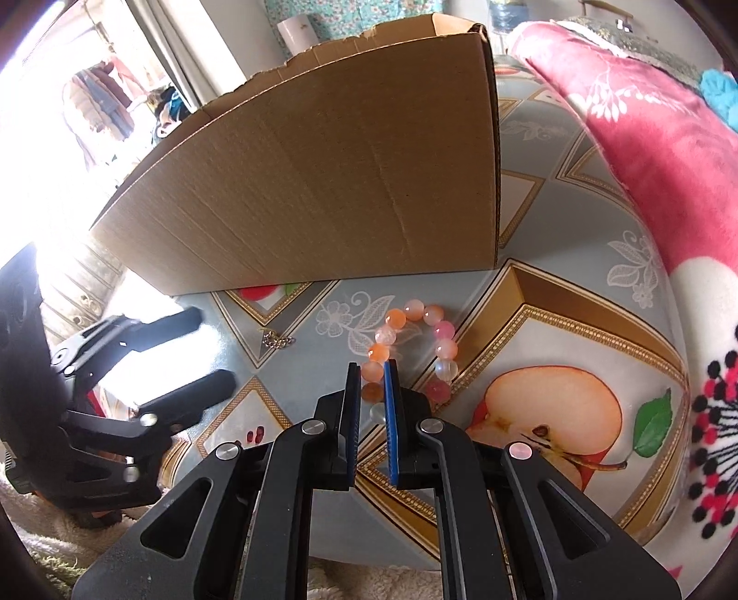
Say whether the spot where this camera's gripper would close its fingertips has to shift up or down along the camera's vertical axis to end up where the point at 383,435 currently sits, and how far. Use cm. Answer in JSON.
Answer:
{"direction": "down", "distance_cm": 2.2}

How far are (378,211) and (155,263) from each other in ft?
0.610

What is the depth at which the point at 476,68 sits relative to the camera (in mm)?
54

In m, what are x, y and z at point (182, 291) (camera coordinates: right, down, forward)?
(-0.177, -0.011, 0.216)

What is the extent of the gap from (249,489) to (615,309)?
15.9cm

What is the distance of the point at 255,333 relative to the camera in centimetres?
17.0

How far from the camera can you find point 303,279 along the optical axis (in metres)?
0.171

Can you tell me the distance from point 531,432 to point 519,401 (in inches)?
0.57

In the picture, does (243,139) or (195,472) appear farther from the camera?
(243,139)

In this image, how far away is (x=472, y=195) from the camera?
98 mm

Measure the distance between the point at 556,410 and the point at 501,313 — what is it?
5.2 centimetres

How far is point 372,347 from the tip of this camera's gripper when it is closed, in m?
0.017

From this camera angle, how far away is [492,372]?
113 millimetres

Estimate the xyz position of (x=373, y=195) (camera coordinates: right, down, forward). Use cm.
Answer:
(-0.1, -4.2, 10.5)

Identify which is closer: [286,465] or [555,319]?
[286,465]

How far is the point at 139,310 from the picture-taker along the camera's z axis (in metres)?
0.253

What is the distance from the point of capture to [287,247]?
0.467 ft

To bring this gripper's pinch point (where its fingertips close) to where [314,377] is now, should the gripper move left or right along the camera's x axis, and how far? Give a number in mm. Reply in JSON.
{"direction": "left", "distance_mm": 33}

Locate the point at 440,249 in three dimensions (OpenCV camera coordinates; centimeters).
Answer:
(3.0, -2.5, 13.0)

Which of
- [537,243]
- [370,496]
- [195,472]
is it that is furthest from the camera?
[537,243]

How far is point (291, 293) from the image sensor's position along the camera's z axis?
0.176 m

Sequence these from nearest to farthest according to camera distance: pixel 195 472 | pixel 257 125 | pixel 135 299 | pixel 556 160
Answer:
1. pixel 195 472
2. pixel 257 125
3. pixel 556 160
4. pixel 135 299

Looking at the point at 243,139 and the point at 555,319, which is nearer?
the point at 243,139

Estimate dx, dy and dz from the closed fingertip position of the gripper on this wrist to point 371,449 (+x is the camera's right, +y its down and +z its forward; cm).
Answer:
(-0.4, 2.8, -1.5)

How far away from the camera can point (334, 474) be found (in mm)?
69

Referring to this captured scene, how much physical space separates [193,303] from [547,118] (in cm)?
36.1

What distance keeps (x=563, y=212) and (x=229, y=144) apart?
17.1cm
